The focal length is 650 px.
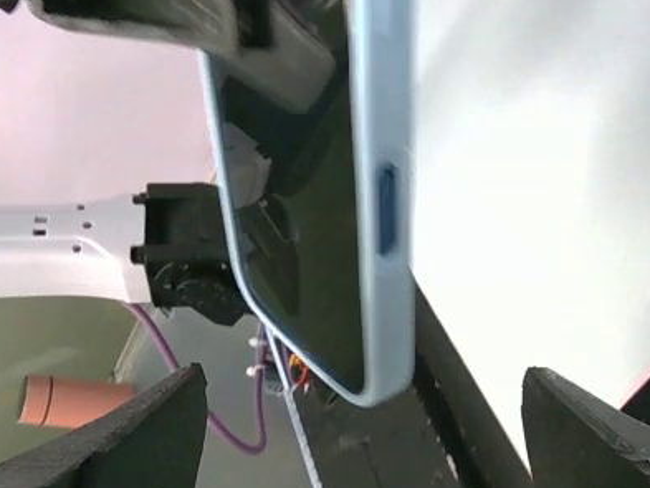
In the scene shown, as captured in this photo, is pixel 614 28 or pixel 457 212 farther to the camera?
pixel 457 212

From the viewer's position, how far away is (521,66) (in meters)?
0.406

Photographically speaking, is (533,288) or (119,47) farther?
(119,47)

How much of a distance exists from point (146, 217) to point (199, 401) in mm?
331

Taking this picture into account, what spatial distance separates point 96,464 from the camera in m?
0.089

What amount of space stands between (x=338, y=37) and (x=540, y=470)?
0.307ft

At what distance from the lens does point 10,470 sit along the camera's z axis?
0.289 ft

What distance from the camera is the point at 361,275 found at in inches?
5.11

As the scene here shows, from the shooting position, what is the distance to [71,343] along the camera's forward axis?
906mm

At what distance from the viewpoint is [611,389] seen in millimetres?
294

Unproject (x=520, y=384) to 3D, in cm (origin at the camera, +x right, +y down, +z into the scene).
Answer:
(10.7, 7.7, 34.2)

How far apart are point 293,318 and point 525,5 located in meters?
0.334

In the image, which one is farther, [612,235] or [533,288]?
[533,288]

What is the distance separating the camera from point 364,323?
13.4 cm

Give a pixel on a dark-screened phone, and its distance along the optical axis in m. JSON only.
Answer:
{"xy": [305, 184], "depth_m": 0.140}

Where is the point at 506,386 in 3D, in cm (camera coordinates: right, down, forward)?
(10.2, 7.9, 35.0)

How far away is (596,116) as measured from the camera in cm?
34.6

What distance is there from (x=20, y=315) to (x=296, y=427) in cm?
49.8
